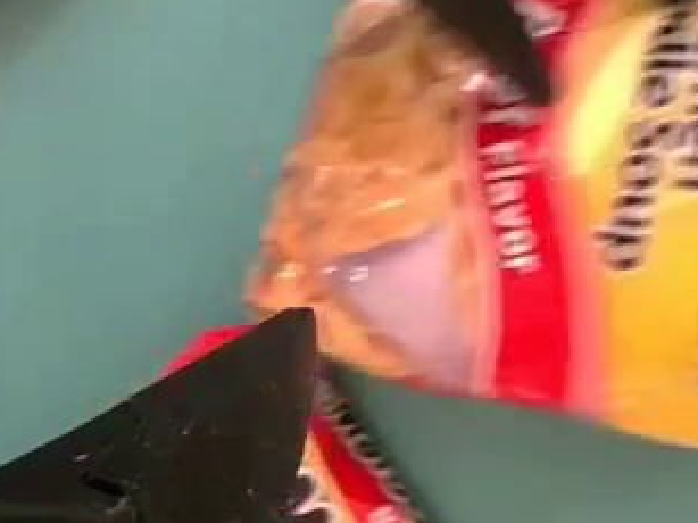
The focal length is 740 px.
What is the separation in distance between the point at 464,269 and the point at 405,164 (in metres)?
0.024

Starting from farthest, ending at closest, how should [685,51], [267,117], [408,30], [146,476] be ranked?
[267,117]
[408,30]
[685,51]
[146,476]

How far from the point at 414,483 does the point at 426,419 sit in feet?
0.049

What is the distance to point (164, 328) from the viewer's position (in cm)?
21.9

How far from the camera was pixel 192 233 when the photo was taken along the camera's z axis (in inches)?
8.50

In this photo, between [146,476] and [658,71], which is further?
[658,71]

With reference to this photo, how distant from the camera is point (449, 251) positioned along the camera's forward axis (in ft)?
0.447

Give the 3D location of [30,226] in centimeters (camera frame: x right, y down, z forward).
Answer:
(-10.0, -1.2, 25.5)

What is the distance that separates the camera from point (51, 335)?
9.68 inches

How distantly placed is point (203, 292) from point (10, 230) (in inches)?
3.42

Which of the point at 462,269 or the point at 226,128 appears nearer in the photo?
the point at 462,269

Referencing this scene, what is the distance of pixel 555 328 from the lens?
130 millimetres

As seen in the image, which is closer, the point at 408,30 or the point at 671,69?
the point at 671,69

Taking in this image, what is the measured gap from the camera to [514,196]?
0.134 m

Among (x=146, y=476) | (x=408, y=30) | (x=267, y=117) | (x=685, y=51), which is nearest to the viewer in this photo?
(x=146, y=476)

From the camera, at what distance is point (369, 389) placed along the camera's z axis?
0.180 m

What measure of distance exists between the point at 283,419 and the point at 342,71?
0.083 metres

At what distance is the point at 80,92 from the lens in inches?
9.71

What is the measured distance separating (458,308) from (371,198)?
2.7 centimetres

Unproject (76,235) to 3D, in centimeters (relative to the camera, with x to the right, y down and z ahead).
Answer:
(-8.2, -0.8, 24.3)

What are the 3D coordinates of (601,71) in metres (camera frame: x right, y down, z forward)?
(0.047, -0.035, 0.130)

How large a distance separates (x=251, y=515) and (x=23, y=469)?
26mm

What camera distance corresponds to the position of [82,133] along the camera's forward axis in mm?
245
